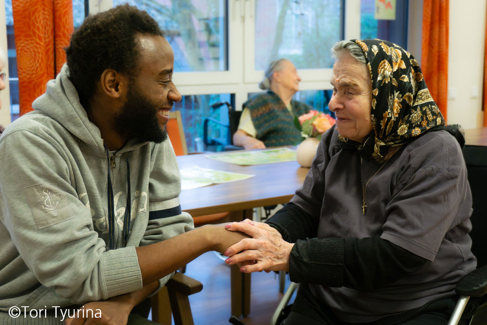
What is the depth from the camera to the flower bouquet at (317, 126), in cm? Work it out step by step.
Edge pixels: (293, 123), (335, 123)
True size parallel to the image plane ≈ 21.3 cm
Apparent size = 335 - 293 = 42 px
Focal length ≈ 480 px
Depth = focal length * true size / apparent size = 480 * 21.3 / 42 = 243.4 cm
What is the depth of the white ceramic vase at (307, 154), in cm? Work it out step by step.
Edge pixels: (311, 137), (301, 166)
True size parallel to the image plane ≈ 15.6 cm
Apparent size = sqrt((311 - 301)^2 + (166 - 137)^2) = 31 px
Depth = focal length * true size / apparent size = 480 * 15.6 / 31 = 241.5 cm
